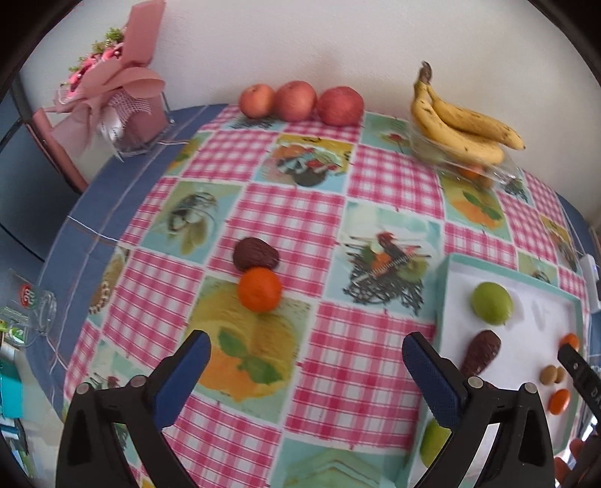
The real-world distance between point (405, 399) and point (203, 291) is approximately 22 cm.
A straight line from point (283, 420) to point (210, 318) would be 12 cm long.
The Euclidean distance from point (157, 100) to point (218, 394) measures 53 cm.
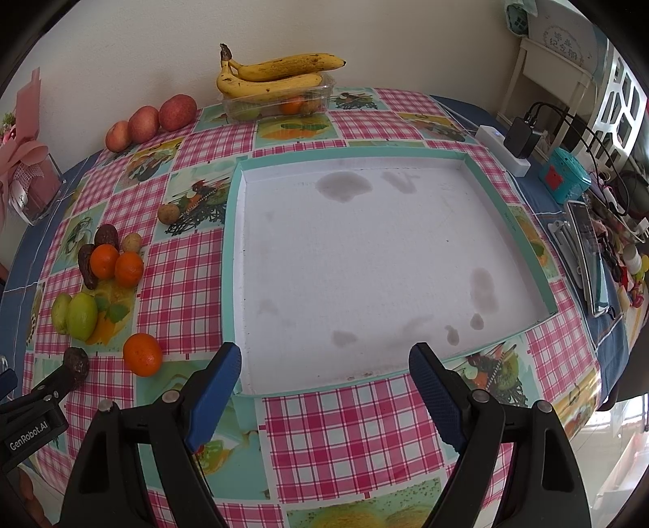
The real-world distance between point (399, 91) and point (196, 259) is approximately 53 cm.
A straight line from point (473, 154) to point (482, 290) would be 24 cm long.
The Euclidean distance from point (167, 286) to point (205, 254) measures 5 cm.
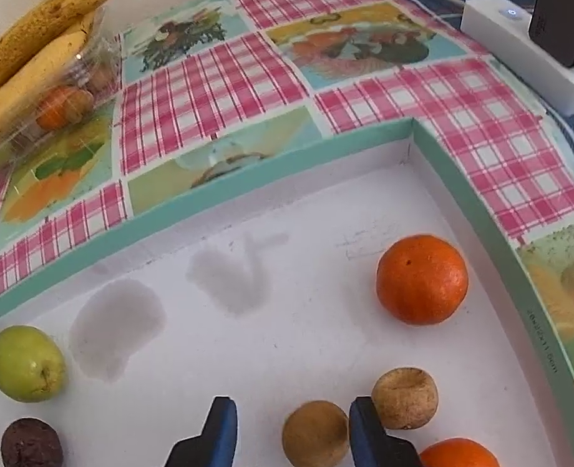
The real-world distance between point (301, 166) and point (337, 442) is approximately 12 cm.
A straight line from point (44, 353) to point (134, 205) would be 10 cm long.
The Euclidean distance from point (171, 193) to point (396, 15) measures 24 cm.
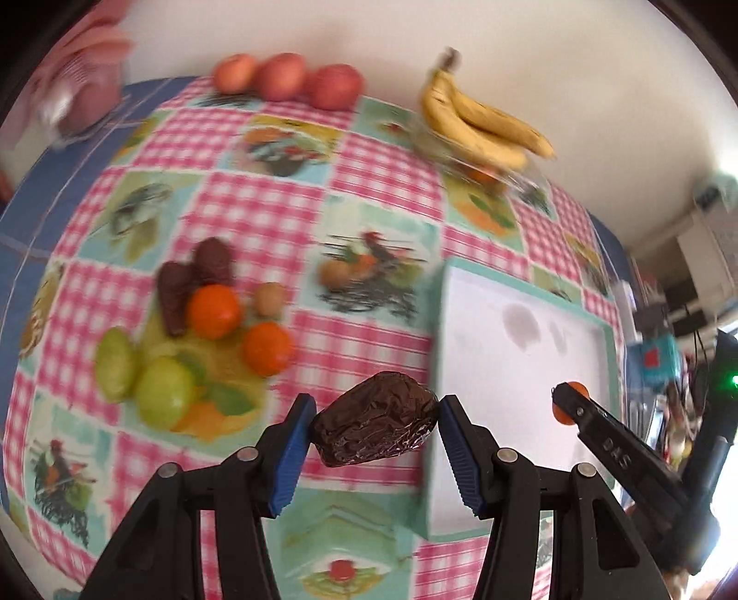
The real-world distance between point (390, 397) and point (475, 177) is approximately 34 cm.
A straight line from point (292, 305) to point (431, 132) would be 24 cm long.
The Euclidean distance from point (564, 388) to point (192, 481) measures 23 cm.
